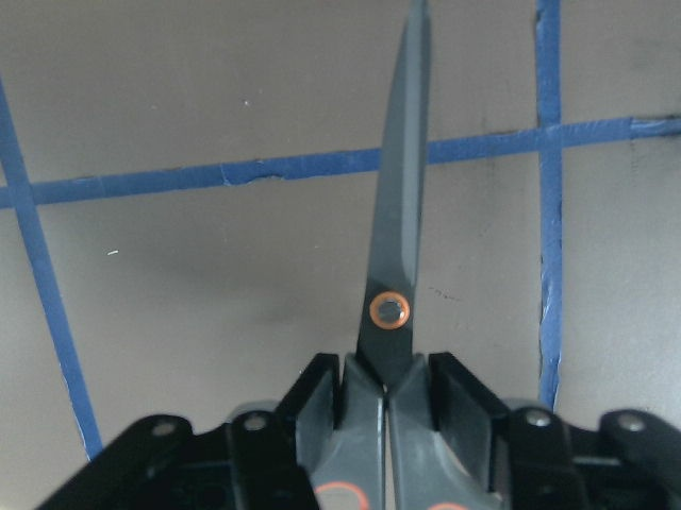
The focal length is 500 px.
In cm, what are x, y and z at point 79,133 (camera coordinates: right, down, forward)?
(-11.8, -5.3, 21.8)

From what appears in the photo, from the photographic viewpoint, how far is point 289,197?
0.745ft

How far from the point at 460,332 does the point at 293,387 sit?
142 mm

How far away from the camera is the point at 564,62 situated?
0.701 feet

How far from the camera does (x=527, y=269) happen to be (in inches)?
9.39

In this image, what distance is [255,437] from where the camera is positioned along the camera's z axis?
0.320ft

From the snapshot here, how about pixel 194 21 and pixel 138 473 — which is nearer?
pixel 138 473

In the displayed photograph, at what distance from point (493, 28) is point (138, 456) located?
0.203 m

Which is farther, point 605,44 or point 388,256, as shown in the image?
point 605,44

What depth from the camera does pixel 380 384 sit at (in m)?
0.138

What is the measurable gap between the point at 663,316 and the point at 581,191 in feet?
0.261

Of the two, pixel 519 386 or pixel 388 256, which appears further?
pixel 519 386

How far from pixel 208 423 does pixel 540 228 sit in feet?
0.632

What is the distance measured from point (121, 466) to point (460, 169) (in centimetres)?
18.0

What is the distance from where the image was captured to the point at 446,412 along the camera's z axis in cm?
13.1

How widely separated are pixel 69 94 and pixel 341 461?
0.189 meters

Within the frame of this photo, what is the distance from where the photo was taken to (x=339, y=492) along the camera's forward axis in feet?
0.435

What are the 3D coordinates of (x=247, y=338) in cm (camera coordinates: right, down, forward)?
(-5.0, 4.2, 24.6)

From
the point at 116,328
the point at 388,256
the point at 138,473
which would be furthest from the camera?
the point at 116,328

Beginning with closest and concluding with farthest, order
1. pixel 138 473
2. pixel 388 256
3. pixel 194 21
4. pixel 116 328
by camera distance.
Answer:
pixel 138 473 < pixel 388 256 < pixel 194 21 < pixel 116 328

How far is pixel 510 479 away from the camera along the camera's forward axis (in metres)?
0.085

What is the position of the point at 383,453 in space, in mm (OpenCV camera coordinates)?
(9, 54, 134)

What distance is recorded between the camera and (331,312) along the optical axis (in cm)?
24.3
